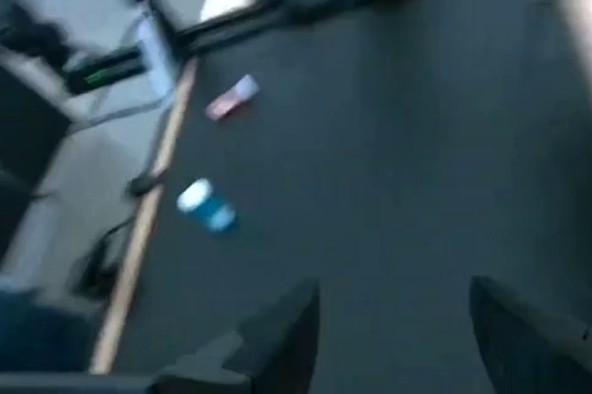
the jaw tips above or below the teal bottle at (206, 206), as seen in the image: Below
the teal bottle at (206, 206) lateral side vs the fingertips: Left
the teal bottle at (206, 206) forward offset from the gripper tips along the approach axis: 316mm
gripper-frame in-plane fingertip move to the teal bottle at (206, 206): 173mm to the left / 78mm down
